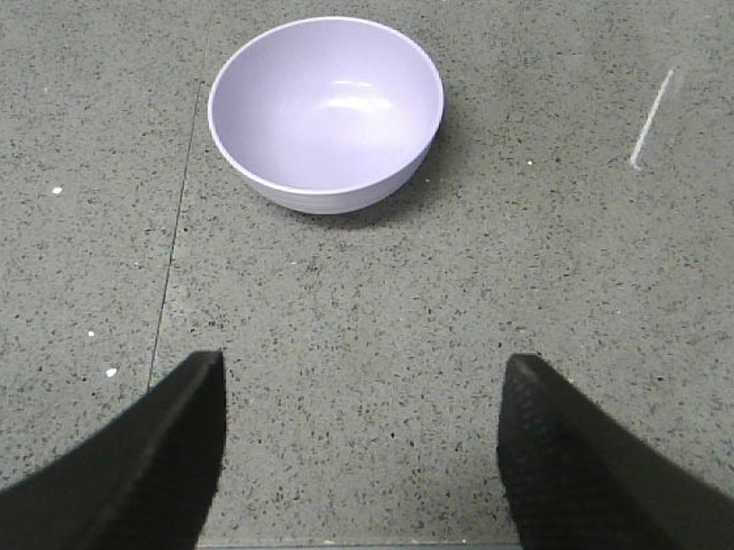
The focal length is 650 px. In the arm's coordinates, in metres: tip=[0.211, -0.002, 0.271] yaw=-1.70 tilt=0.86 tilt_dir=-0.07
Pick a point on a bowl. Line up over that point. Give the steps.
Bowl: at (325, 107)
Spot straight below the gripper: (386, 509)
Gap right in the picture ~ -0.038 m
Gap up in the picture ~ 0.239 m
Picture right, in the arm's axes = (cos(yaw), sin(yaw)) = (cos(-1.70), sin(-1.70)) = (-0.129, -0.992)
Picture up, in the arm's axes = (-sin(yaw), cos(yaw)) = (0.992, -0.129)
Move = gap right * picture right + gap up * picture up = -0.038 * (-0.129, -0.992) + 0.239 * (0.992, -0.129) = (0.242, 0.007) m
New position = tip + move = (0.211, -0.002) + (0.242, 0.007) = (0.453, 0.005) m
Distance to move = sqrt(0.242**2 + 0.007**2) = 0.242 m
Lined up before the move (within 0.02 m)? 0.242 >= 0.02, so no
